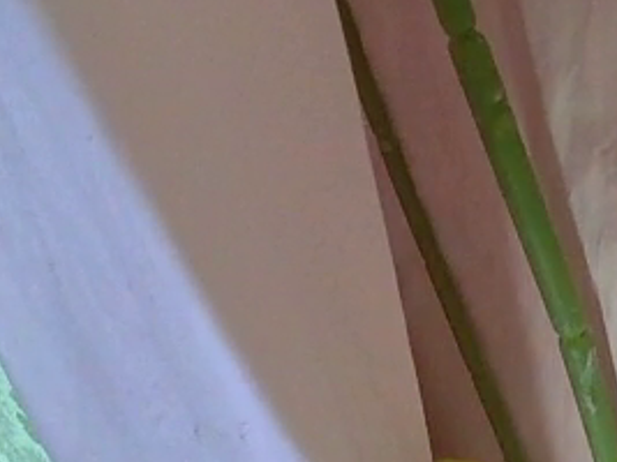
<question>Camera-to-surface at <555, 361> range? (Unit: centimetres) Answer in a sentence.</question>
<answer>The distance between the lens and the surface at <555, 361> is 16.1 cm.</answer>
<question>Camera-to-surface at <410, 190> range? (Unit: centimetres) Answer in a sentence.</question>
<answer>The distance between the lens and the surface at <410, 190> is 16.5 cm.</answer>
<question>Camera-to-surface at <507, 414> range? (Unit: centimetres) Answer in a sentence.</question>
<answer>The distance between the lens and the surface at <507, 414> is 17.9 cm.</answer>
<question>Camera-to-surface at <541, 437> range? (Unit: centimetres) Answer in a sentence.</question>
<answer>The distance between the lens and the surface at <541, 437> is 17.5 cm.</answer>
<question>Camera-to-surface at <495, 229> range? (Unit: centimetres) Answer in a sentence.</question>
<answer>The distance between the lens and the surface at <495, 229> is 15.5 cm.</answer>
